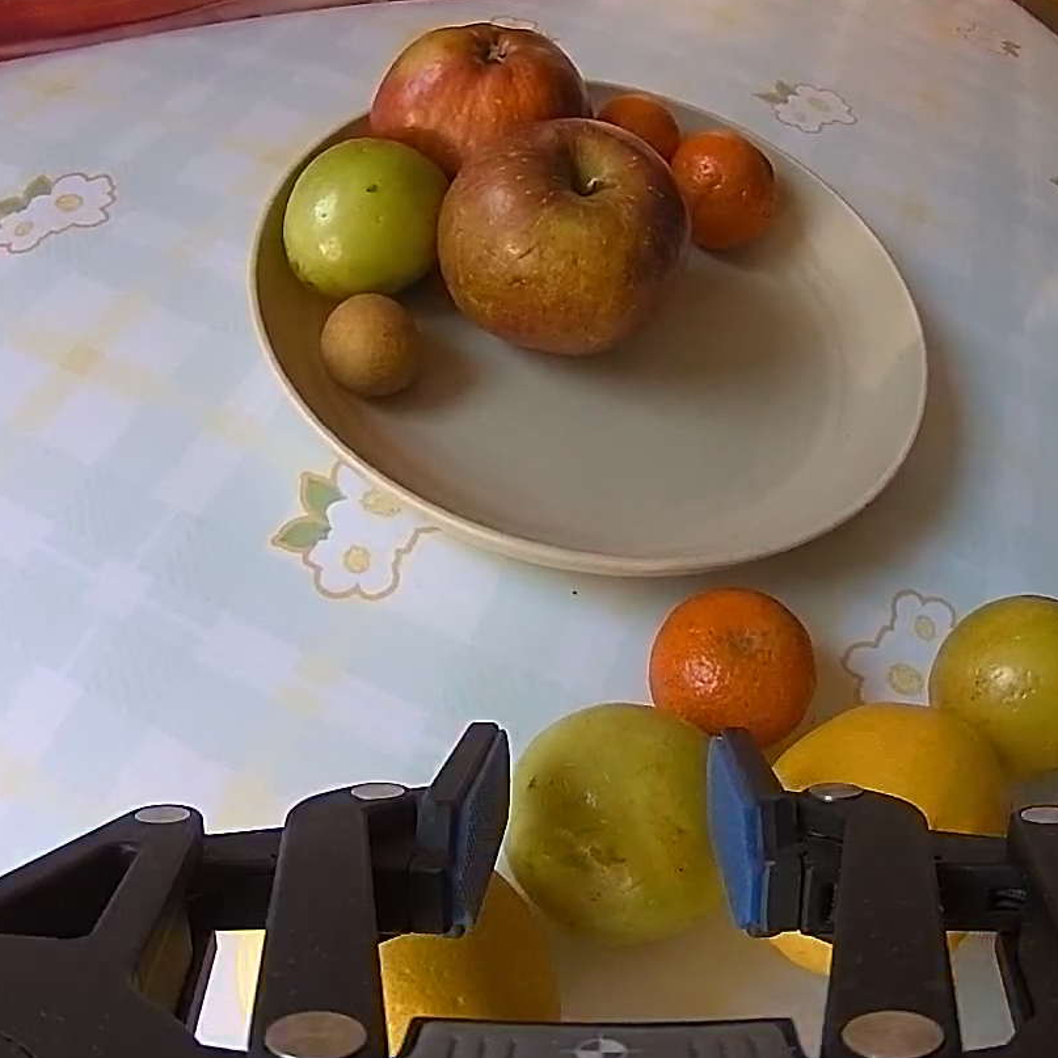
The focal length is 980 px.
Looking at a transparency of this image from its reverse side, is the plate seen at (x=736, y=430) to the left or right?

left

If a printed copy of the photo were rotated by 180 degrees twice, where would the plate seen at (x=736, y=430) be, left or right?

right

